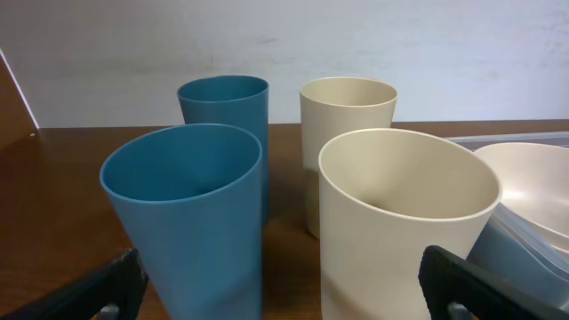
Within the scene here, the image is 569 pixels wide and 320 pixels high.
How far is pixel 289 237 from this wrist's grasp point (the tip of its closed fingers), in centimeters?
24.8

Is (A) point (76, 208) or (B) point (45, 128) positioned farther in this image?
(B) point (45, 128)

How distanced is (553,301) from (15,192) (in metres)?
0.631

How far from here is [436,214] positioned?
18.3cm

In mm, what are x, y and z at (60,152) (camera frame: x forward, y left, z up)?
(538, 422, 16)

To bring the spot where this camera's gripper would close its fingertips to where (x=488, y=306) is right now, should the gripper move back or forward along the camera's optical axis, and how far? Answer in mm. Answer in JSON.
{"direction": "back", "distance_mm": 30}

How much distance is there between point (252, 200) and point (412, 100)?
0.545m

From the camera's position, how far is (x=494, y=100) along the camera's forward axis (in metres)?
0.597

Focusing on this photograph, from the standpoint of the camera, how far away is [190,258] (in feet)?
0.486

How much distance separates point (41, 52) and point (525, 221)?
2.605ft

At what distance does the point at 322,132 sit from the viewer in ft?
0.817

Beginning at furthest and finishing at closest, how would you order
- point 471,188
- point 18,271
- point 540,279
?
point 18,271 → point 540,279 → point 471,188

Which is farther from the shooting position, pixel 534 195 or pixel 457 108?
pixel 457 108

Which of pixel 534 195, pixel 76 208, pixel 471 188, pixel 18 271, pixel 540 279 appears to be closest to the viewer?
pixel 471 188

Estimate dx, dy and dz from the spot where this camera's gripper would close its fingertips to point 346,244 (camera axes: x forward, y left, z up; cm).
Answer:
(4.6, -3.1, -0.7)

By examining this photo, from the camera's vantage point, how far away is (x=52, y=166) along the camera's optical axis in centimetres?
49.2

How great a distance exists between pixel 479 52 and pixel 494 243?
46.9 cm

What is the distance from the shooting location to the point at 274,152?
519 mm

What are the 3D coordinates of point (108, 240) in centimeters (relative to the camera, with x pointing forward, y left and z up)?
(33.6, 20.7, -9.4)

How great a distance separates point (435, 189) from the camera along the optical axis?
181 millimetres

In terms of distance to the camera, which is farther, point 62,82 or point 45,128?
point 45,128

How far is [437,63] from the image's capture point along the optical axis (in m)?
0.561

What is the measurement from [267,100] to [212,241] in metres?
0.165

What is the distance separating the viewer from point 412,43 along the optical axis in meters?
0.543

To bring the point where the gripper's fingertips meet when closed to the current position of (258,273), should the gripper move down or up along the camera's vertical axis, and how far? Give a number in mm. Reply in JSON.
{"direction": "down", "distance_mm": 45}

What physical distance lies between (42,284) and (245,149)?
0.899ft

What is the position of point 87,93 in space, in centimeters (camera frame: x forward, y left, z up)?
(60.3, 41.7, 14.1)
